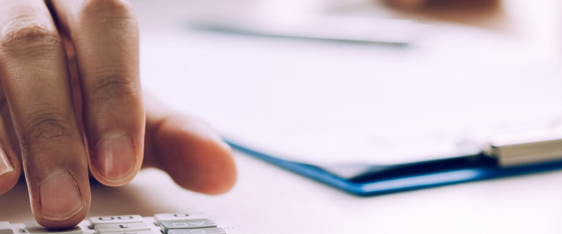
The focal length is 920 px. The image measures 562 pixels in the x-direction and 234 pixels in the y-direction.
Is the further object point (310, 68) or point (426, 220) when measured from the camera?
point (310, 68)

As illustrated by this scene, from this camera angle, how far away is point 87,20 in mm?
334

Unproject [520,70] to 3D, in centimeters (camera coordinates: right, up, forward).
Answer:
(17, 3, 63)

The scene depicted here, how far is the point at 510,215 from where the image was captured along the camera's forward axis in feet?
1.14

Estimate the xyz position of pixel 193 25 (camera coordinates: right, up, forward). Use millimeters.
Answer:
(-80, 83, 827)

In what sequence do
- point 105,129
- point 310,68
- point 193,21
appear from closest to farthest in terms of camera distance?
point 105,129 → point 310,68 → point 193,21

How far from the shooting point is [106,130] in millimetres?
308

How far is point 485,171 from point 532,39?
0.41 m

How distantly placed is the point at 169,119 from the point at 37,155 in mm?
78

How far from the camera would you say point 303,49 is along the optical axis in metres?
0.73

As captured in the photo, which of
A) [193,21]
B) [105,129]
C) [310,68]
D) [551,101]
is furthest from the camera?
[193,21]

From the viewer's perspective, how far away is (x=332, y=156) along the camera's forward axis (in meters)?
0.41

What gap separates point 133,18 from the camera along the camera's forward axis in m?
0.34

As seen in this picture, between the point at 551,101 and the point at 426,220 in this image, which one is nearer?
the point at 426,220

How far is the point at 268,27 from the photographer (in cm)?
80

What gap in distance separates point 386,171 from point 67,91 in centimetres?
14

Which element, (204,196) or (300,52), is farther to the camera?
(300,52)

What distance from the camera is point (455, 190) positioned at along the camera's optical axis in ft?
1.25

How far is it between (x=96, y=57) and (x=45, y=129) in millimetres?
36

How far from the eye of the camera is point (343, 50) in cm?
73

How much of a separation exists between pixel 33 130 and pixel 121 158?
1.2 inches

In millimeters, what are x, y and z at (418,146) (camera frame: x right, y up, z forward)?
(63, -13, 422)

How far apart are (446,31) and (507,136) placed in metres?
0.42
